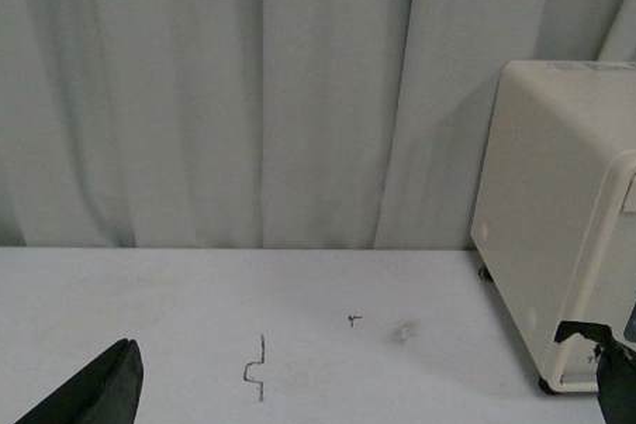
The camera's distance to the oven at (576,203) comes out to 353 millimeters.
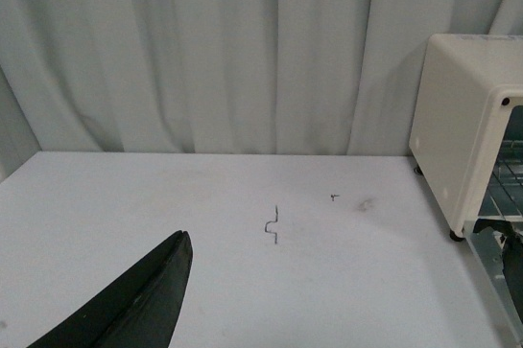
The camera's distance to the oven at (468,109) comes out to 390 millimeters.
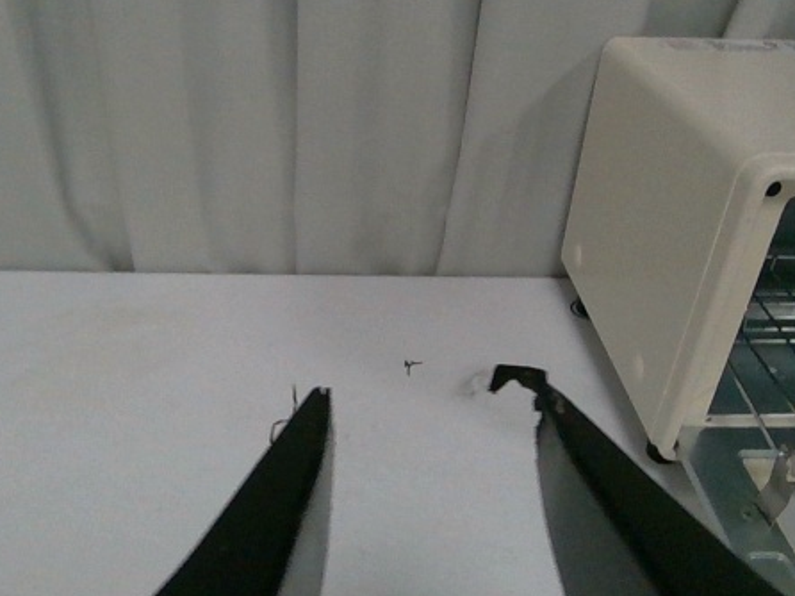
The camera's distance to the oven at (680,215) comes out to 368 millimeters.
